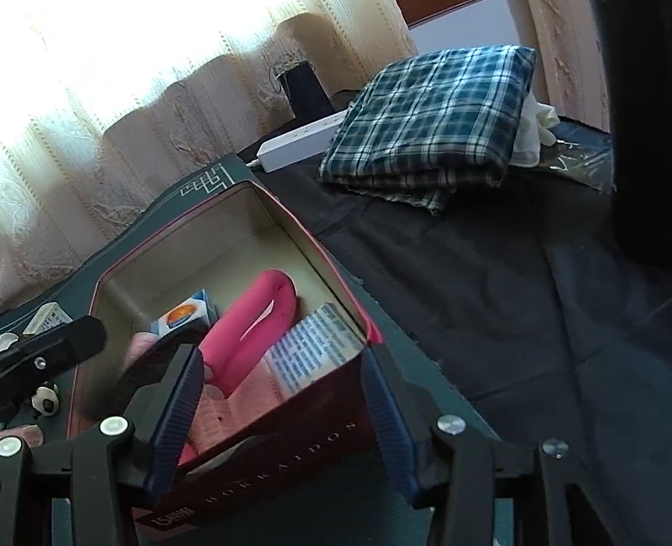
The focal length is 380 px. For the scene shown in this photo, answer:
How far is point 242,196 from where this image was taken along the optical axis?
1.089 ft

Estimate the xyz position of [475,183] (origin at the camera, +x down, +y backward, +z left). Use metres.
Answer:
(-0.061, -0.243, -0.099)

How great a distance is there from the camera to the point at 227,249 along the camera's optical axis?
0.353m

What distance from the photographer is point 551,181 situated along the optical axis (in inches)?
9.78

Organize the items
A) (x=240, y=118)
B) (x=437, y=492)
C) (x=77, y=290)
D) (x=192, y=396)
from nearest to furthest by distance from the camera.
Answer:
(x=437, y=492)
(x=192, y=396)
(x=77, y=290)
(x=240, y=118)

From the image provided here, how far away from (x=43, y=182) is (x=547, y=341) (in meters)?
0.623

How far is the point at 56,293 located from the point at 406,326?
0.592 metres

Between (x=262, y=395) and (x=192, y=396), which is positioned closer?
(x=192, y=396)

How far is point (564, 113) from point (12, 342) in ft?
4.377

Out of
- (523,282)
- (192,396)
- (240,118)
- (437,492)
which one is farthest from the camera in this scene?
(240,118)

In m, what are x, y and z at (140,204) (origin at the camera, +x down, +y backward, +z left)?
(-0.112, -0.543, 0.318)

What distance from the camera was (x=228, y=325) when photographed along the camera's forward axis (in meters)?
0.188

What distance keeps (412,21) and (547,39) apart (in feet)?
1.432

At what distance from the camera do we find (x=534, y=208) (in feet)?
0.781

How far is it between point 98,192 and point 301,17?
1.469 feet

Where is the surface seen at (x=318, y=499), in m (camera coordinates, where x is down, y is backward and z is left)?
(0.109, -0.156, 0.005)

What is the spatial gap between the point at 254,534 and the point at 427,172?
259mm

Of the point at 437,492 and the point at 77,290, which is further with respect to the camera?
the point at 77,290

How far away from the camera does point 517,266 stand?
8.32 inches

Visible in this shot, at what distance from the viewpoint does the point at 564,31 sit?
731 millimetres

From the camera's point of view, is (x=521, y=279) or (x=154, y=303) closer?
(x=521, y=279)

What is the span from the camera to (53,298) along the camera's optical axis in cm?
49.9

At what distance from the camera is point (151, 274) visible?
0.330 meters
